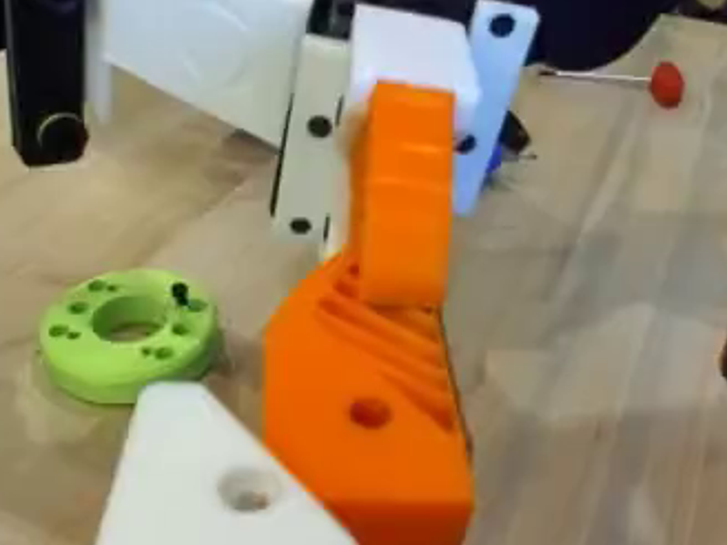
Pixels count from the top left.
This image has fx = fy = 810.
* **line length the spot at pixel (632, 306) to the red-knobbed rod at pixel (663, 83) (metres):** 0.313
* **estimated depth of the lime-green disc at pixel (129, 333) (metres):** 0.425
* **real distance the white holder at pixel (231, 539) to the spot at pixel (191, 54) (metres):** 0.200
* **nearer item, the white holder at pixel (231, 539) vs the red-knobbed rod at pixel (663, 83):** white holder
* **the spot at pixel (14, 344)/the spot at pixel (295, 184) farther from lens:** spot at pixel (14, 344)
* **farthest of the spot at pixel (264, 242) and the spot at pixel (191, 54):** spot at pixel (264, 242)
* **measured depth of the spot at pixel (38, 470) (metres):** 0.352
